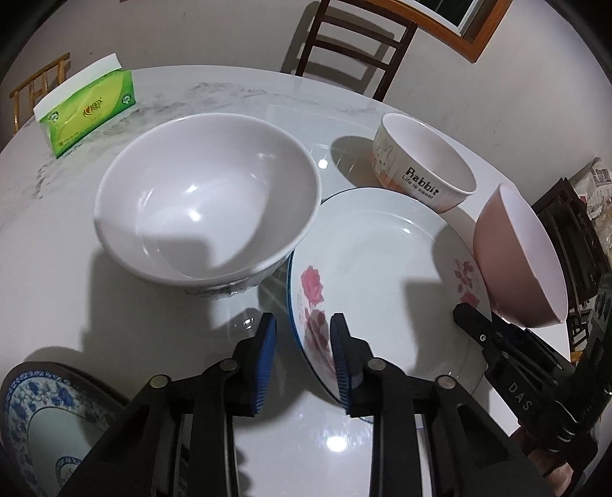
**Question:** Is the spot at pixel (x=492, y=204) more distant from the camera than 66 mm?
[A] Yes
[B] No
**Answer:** [A]

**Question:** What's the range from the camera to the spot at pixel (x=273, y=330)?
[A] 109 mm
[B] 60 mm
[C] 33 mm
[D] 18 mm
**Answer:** [A]

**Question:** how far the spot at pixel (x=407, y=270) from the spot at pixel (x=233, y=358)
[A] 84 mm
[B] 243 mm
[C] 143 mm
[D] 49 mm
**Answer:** [C]

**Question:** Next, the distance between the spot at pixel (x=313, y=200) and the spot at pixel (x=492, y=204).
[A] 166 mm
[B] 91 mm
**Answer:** [A]

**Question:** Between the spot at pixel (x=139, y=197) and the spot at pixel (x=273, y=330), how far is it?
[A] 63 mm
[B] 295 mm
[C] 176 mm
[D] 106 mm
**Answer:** [D]

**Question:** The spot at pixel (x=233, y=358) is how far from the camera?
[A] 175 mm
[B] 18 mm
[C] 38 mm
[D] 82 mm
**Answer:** [D]

